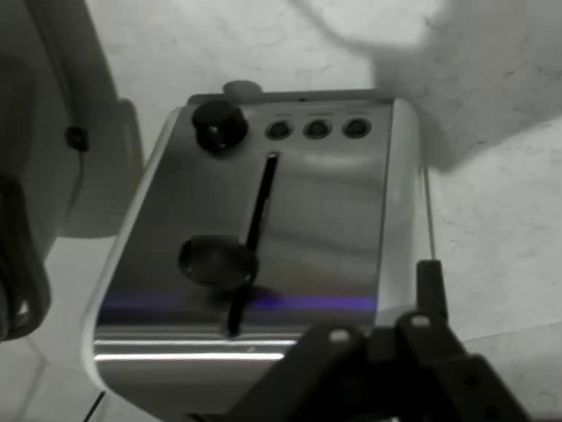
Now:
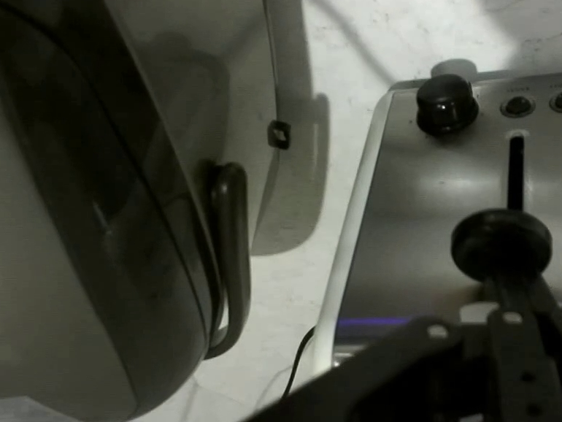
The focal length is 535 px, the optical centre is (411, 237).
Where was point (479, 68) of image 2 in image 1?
[264, 89]
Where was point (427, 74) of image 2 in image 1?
[220, 90]
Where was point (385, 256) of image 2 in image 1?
[149, 255]
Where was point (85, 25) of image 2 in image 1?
out of view
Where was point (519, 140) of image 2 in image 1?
[274, 159]
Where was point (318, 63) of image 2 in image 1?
[119, 74]
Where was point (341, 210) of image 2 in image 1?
hidden
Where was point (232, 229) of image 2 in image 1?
[11, 231]
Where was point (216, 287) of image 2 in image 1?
[7, 280]
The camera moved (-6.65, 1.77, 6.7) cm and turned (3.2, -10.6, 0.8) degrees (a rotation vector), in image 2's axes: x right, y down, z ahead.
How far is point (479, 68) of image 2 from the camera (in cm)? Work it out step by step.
In image 1: (264, 89)
Lens distortion: small
With the camera's turn undone = (264, 89) rotated by (-3.2, 10.6, -0.8) degrees = (366, 126)
Disparity in x = 366 - 479 = -113 px
Pixels from centre = 366 - 411 = -45 px
Depth = (focal length * move right - pixels from centre * move ahead) / disparity = (535 * (-6.65) - (-45) * 6.7) / (-113) = (-3557.75 - (-301.5)) / (-113) = -3256.25 / (-113) = 28.8 cm
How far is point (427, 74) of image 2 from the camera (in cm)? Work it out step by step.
In image 1: (220, 90)
Lens distortion: small
With the camera's turn undone = (220, 90) rotated by (-3.2, 10.6, -0.8) degrees = (326, 130)
Disparity in x = 326 - 427 = -101 px
Pixels from centre = 326 - 411 = -85 px
Depth = (focal length * move right - pixels from centre * move ahead) / disparity = (535 * (-6.65) - (-85) * 6.7) / (-101) = (-3557.75 - (-569.5)) / (-101) = -2988.25 / (-101) = 29.6 cm
